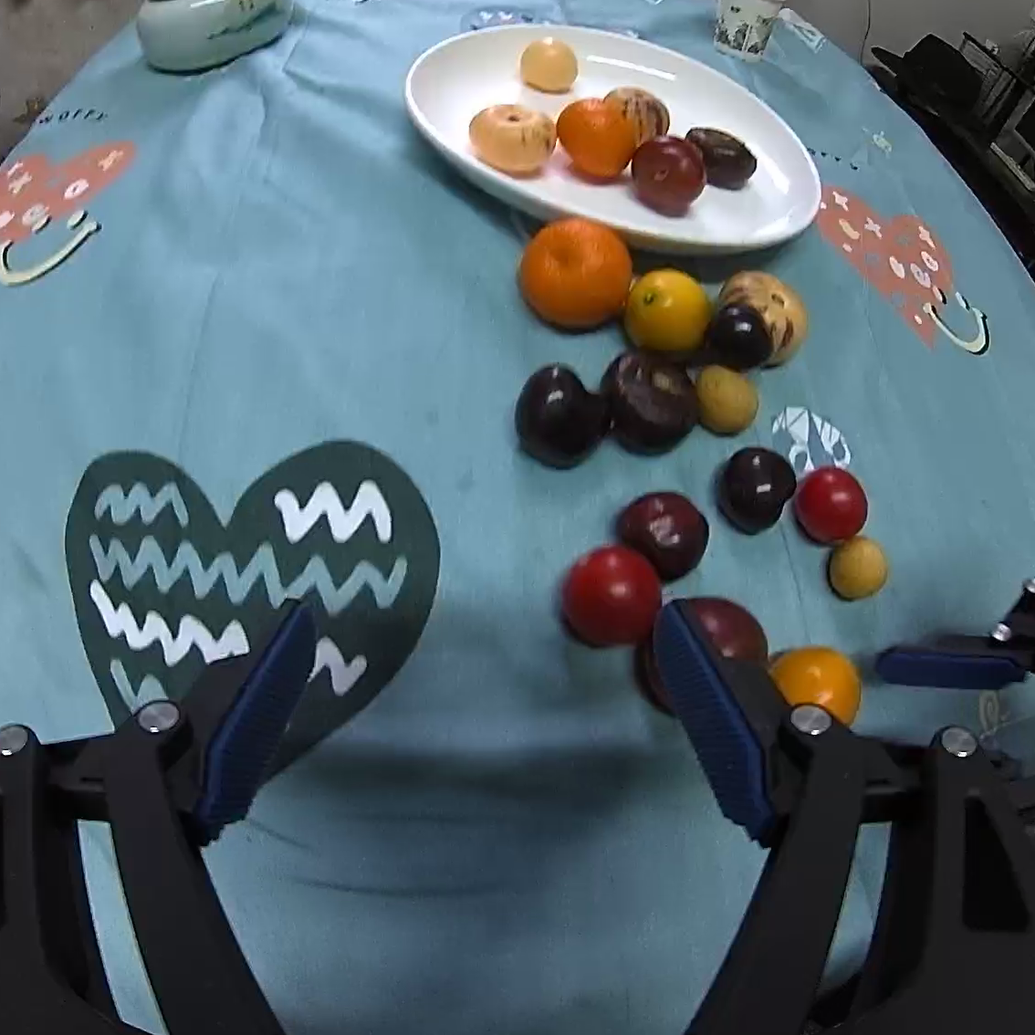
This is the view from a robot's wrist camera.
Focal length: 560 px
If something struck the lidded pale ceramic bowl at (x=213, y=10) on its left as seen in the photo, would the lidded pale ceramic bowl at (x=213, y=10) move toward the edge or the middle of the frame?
the middle
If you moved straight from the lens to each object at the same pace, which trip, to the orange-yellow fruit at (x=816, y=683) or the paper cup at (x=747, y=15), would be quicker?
the orange-yellow fruit
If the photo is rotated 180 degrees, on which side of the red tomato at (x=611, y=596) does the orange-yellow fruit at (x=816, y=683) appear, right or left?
left
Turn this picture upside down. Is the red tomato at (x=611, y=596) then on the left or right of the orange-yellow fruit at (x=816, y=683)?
right
